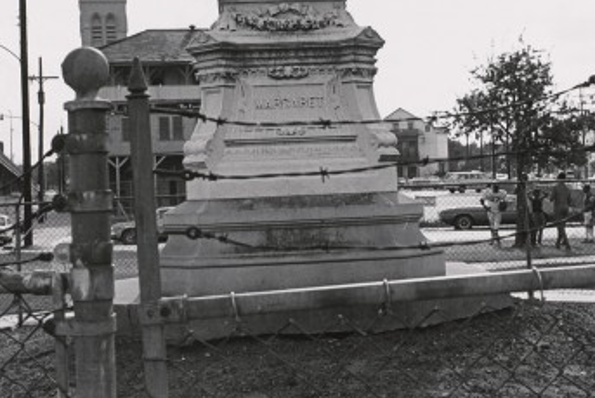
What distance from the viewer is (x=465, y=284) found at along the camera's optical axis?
3102 millimetres

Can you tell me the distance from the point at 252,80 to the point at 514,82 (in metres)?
15.5

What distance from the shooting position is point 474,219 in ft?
103

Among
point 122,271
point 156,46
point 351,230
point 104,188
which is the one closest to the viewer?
point 104,188

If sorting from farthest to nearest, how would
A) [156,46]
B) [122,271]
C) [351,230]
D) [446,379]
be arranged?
[156,46] > [122,271] > [351,230] > [446,379]

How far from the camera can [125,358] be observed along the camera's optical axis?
7.39m

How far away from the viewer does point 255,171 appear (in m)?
9.83

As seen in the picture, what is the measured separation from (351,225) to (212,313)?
625 cm

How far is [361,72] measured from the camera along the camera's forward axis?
10230mm

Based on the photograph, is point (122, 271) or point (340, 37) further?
point (122, 271)

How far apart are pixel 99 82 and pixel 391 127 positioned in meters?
8.47

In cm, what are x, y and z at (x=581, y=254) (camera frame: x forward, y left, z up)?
(1979, -612, -119)

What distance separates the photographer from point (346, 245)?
9080mm

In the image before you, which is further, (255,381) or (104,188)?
(255,381)

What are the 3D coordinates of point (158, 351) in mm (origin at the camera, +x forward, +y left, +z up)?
(2979, 448, -491)

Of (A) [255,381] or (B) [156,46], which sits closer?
(A) [255,381]

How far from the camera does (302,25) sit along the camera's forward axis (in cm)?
1019

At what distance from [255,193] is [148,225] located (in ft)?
22.5

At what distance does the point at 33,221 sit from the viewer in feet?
15.1

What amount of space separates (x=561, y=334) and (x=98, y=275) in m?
6.46

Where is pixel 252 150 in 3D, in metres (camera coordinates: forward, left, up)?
(9.95, 0.49, 0.53)

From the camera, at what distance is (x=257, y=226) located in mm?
9042

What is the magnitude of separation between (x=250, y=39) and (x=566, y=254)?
40.1ft
